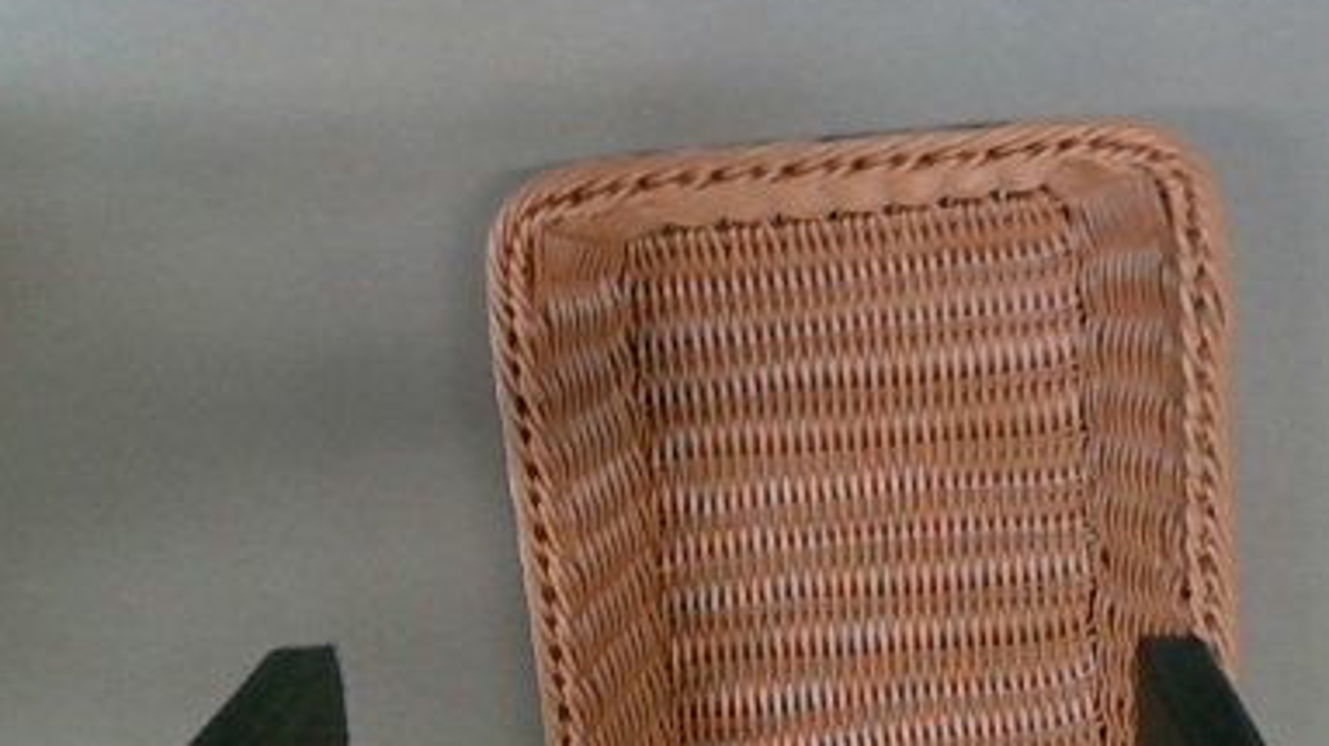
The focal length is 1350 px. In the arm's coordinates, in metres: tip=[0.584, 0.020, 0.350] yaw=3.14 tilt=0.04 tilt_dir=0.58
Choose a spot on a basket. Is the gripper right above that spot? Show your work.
Basket: at (865, 411)
Where the gripper would land: (822, 215)
Error right in the image ≈ 0.015 m
Error up in the image ≈ -0.077 m
Image right, in the arm's axes = (cos(yaw), sin(yaw)) = (cos(3.14), sin(3.14)) = (-1.000, 0.002)
Image up, in the arm's axes = (-sin(yaw), cos(yaw)) = (-0.002, -1.000)
Move = error right × image right + error up × image up = 0.015 × (-1.000, 0.002) + (-0.077) × (-0.002, -1.000) = (-0.015, 0.077) m
Goal = tip + move = (0.584, 0.020) + (-0.015, 0.077) = (0.569, 0.097) m
Distance to move = √((-0.015)² + 0.077²) = 0.078 m
Lined up (within 0.02 m)? 0.078 ≥ 0.02, so no
